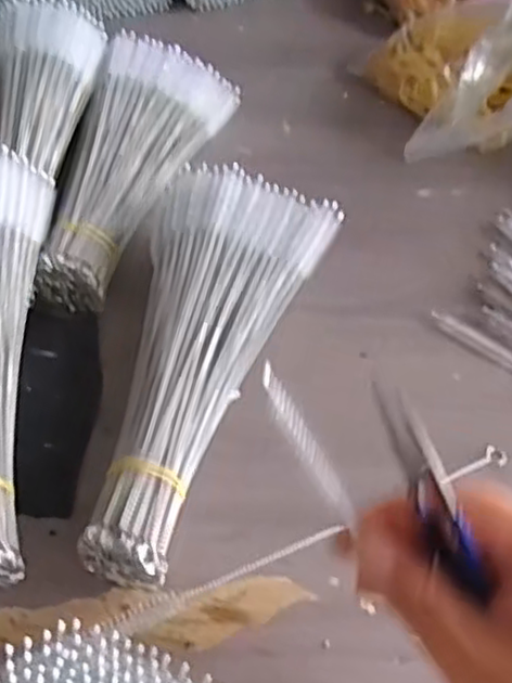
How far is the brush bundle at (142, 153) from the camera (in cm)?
55.2
